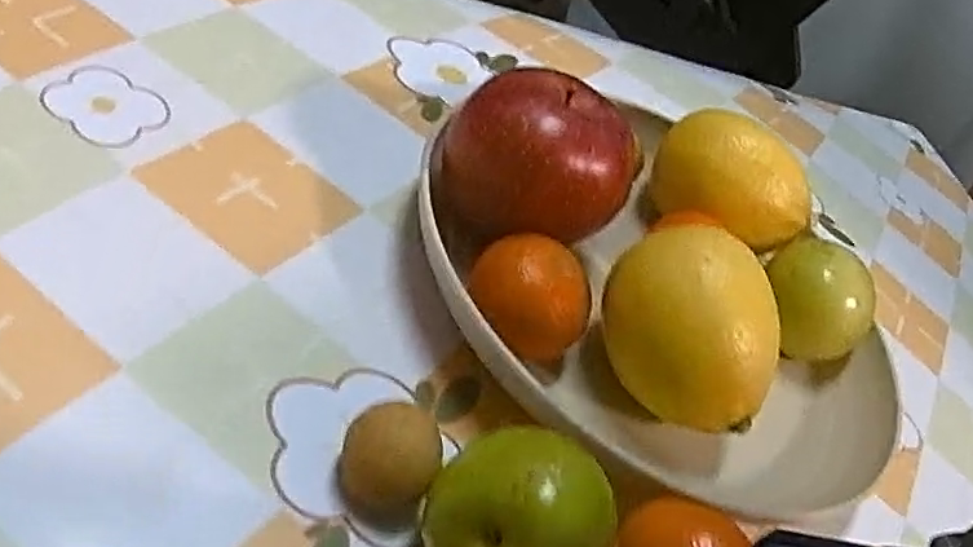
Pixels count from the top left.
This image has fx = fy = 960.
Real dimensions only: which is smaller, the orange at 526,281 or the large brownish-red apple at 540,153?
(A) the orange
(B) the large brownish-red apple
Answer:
A
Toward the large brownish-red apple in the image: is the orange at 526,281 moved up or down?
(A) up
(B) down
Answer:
A
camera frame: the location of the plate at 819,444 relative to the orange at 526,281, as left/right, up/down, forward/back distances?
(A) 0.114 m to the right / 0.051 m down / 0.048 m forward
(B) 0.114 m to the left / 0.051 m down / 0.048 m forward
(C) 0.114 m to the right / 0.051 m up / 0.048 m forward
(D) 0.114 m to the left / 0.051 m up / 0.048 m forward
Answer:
A
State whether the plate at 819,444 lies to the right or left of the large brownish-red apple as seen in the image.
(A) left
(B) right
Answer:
B
